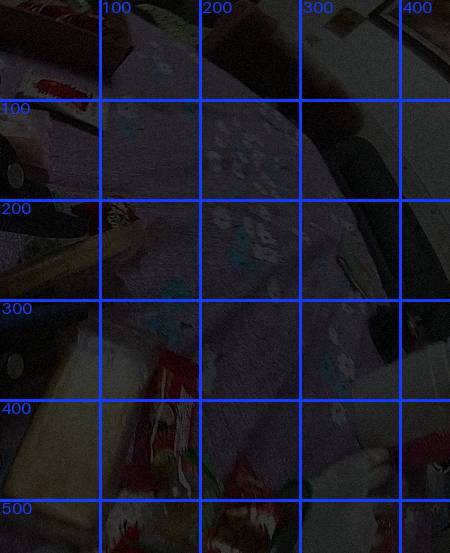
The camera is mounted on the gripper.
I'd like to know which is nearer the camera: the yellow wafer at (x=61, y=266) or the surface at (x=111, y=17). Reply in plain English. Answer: The yellow wafer at (x=61, y=266) is closest.
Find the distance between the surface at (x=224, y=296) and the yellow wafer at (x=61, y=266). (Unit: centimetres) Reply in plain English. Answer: Roughly 11.9 cm.
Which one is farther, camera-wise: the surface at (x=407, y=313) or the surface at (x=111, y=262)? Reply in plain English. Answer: Looks like the surface at (x=407, y=313).
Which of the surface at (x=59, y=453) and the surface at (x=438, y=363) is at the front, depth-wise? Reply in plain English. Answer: The surface at (x=59, y=453), it seems.
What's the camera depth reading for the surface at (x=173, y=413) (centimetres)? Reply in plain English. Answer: I'd estimate 13.1 cm.
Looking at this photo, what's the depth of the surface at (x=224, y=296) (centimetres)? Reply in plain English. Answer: The camera is 21.1 cm from the surface at (x=224, y=296).
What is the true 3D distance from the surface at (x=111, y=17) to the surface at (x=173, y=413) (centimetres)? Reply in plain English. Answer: Around 43.2 cm.
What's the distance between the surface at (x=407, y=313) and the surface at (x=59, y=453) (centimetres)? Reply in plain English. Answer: They're about 41.3 cm apart.
